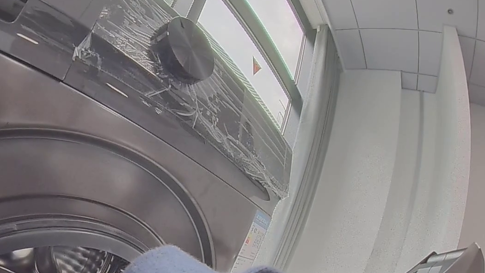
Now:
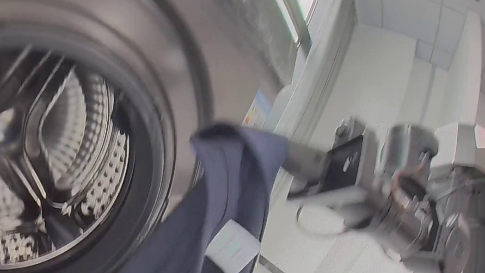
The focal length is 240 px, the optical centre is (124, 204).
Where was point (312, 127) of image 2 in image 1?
[312, 188]
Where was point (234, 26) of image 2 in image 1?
[228, 169]
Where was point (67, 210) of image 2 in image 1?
out of view
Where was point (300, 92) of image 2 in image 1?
[298, 154]
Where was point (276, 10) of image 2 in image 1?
[268, 131]
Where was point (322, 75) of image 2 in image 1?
[318, 133]
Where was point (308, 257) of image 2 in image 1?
out of view
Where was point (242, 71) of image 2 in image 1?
[238, 205]
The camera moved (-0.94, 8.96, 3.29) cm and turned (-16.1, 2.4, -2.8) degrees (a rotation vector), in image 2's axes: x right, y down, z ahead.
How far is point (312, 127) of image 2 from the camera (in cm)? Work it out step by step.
In image 1: (312, 188)
Lens distortion: too large to triangulate
Depth by eye ≈ 181.1 cm
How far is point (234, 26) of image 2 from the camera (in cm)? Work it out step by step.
In image 1: (228, 169)
Lens distortion: too large to triangulate
Depth by eye ≈ 21.2 cm
